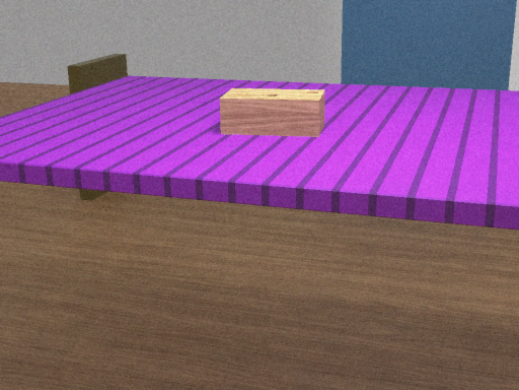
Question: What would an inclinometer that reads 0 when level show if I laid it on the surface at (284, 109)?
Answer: 90 degrees

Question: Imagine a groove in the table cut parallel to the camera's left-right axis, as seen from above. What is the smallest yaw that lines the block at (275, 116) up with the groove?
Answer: 10 degrees

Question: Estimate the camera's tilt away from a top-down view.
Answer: 72 degrees

